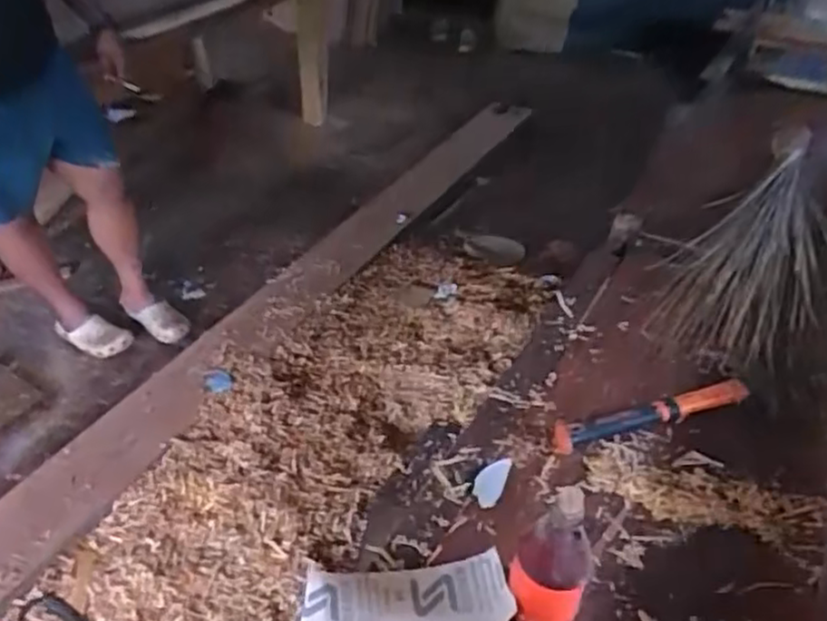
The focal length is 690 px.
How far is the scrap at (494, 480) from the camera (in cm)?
81.5
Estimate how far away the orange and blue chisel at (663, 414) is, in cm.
88.4
